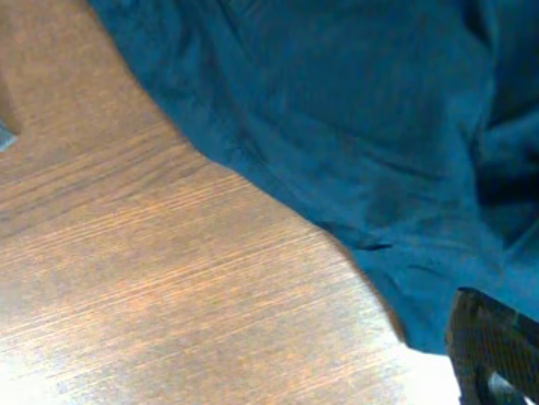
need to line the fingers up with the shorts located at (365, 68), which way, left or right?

Right.

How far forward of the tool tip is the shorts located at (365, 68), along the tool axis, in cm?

Approx. 23.1 centimetres.

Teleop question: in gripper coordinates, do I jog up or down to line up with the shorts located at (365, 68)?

Down.

